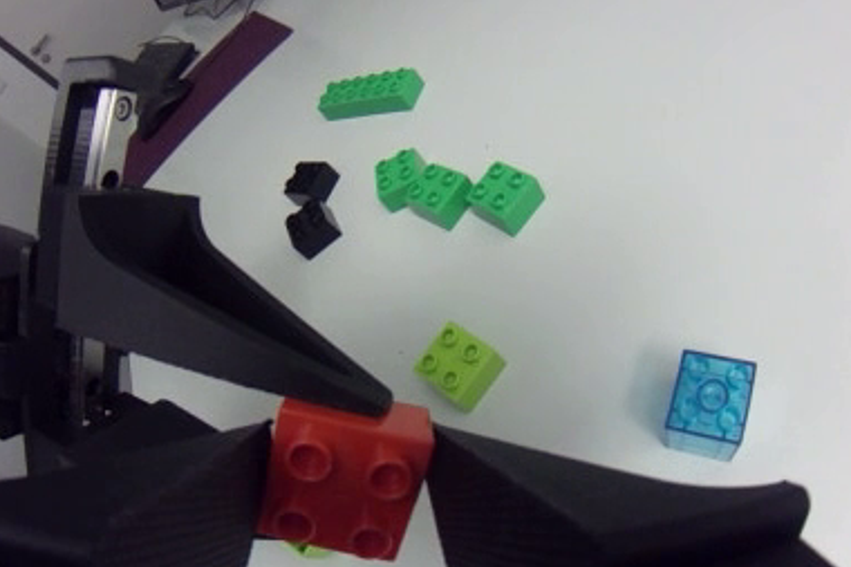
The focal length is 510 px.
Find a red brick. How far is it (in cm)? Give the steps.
Pixel: (348, 476)
Edge pixels: (270, 463), (420, 487)
Size in the image = sqrt((420 - 270)**2 + (487 - 463)**2) = 152 px
Actual size ~ 3.1 cm
Distance = focal length * actual size / size in the image = 510 * 3.1 / 152 = 10.4 cm
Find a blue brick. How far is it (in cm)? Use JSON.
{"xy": [711, 404], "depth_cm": 14.6}
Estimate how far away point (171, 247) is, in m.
0.131
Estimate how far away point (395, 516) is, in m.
0.099
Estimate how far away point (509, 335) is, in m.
0.251
